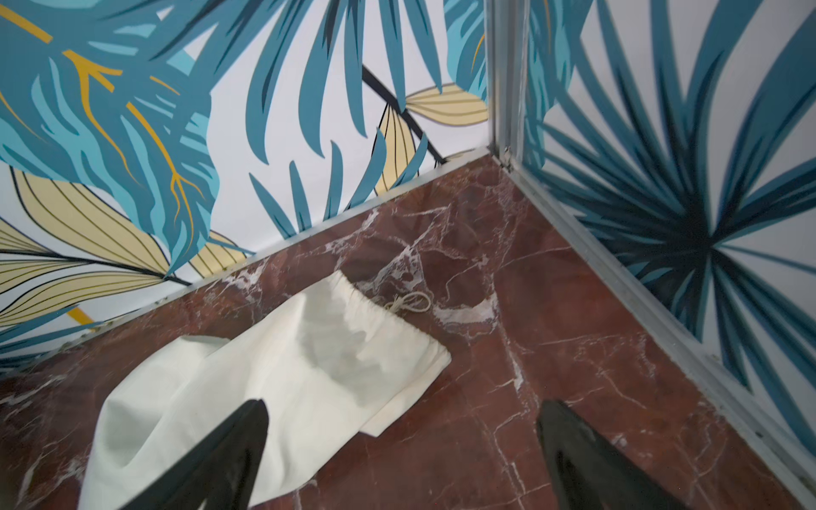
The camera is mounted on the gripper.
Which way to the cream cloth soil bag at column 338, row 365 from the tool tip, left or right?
left
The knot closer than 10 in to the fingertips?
yes
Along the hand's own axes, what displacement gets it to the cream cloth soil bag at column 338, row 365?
2.0 in to the left / 3.3 in down / 3.8 in forward
